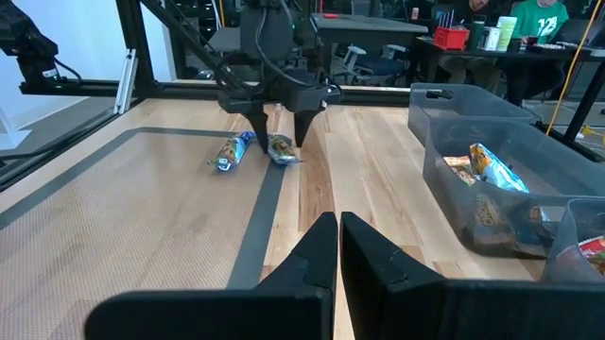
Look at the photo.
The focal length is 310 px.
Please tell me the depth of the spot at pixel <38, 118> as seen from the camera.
Roughly 284.0 cm.
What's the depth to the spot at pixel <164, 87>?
Roughly 75.6 cm.
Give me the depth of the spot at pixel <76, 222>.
Roughly 33.3 cm.
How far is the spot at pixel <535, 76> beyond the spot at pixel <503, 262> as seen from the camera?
Roughly 261.0 cm.
